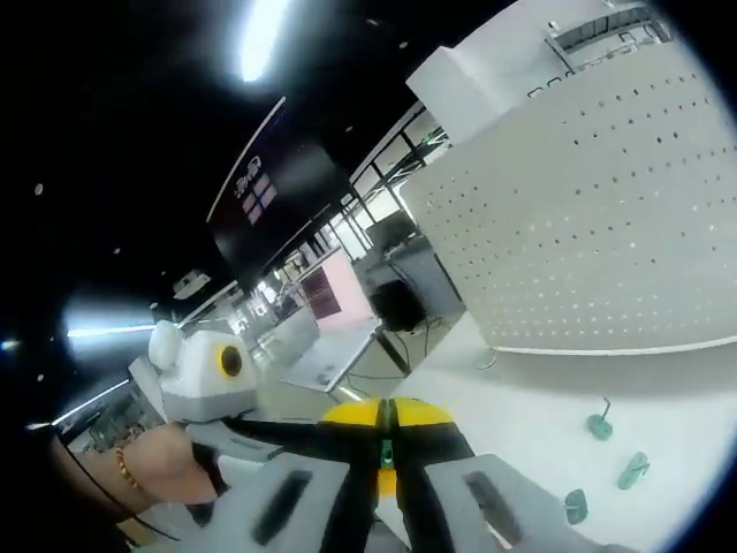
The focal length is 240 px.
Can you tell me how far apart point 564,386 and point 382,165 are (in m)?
4.781

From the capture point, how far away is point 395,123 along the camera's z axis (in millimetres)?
3279

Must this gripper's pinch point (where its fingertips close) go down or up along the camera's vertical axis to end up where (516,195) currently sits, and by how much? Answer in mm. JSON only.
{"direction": "up", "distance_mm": 164}

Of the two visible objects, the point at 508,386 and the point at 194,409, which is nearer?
the point at 194,409

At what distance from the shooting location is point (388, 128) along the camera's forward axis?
334.8cm

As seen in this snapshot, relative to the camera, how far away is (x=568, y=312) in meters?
0.281

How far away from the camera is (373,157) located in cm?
420.2

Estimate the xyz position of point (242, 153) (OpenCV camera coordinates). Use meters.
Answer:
(-0.417, -0.378, 0.552)

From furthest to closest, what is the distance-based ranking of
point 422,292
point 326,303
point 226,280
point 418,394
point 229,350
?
point 226,280, point 422,292, point 326,303, point 418,394, point 229,350

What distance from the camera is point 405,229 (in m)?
3.068

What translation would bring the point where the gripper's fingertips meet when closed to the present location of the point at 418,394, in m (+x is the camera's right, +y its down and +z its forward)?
(0.061, 0.182, 0.349)

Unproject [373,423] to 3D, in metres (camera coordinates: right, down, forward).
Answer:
(-0.004, 0.051, 0.078)

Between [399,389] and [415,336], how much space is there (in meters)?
2.192

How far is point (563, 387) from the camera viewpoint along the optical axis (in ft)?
0.878

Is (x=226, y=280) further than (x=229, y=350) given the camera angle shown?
Yes

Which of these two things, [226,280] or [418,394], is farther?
[226,280]

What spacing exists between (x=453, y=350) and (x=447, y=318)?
7.356ft

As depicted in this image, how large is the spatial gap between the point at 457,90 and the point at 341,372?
281.0 centimetres

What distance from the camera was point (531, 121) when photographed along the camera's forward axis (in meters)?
0.185

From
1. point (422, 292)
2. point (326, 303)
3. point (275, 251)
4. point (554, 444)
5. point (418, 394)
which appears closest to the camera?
point (554, 444)

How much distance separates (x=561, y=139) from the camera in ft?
0.567

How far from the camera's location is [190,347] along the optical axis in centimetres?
12.2

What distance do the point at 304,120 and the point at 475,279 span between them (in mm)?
516

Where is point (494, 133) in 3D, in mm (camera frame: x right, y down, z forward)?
(129, -176, 226)

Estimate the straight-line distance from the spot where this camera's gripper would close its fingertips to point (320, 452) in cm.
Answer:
7.7

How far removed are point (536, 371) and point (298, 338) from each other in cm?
424.9

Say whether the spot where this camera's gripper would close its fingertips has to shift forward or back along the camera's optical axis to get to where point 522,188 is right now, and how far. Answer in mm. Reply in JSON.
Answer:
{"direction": "forward", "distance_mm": 118}
